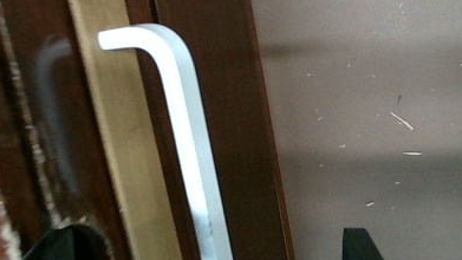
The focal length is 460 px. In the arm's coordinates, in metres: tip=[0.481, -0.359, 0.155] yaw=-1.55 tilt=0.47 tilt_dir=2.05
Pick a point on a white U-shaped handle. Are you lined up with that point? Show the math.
White U-shaped handle: pixel (160, 41)
Going straight down, the gripper lands at: (218, 232)
Error right in the picture ≈ -0.021 m
Error up in the picture ≈ 0.071 m
Picture right, in the arm's axes = (cos(yaw), sin(yaw)) = (cos(-1.55), sin(-1.55)) = (0.021, -1.000)
Picture up, in the arm's axes = (-sin(yaw), cos(yaw)) = (1.000, 0.021)
Move = error right × picture right + error up × picture up = -0.021 × (0.021, -1.000) + 0.071 × (1.000, 0.021) = (0.071, 0.022) m
Target = tip + move = (0.481, -0.359) + (0.071, 0.022) = (0.552, -0.337) m
Distance to move = √(0.071² + 0.022²) = 0.074 m
Lined up (within 0.02 m)? 0.074 ≥ 0.02, so no
